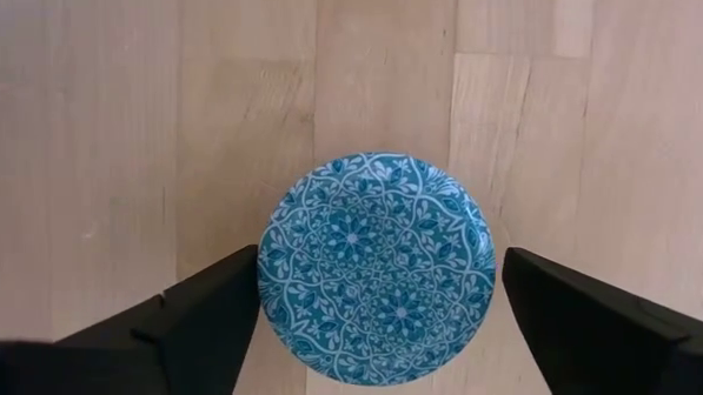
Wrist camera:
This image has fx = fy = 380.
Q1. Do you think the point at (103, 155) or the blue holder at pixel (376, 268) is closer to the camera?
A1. the blue holder at pixel (376, 268)

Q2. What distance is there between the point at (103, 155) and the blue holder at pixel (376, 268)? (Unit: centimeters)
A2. 10.5 centimeters

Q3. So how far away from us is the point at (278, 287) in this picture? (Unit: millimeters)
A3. 97 millimeters

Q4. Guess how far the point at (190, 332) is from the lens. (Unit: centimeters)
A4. 6.6 centimeters

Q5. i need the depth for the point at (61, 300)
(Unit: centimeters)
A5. 13.6 centimeters

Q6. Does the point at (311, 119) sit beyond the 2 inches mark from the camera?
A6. yes

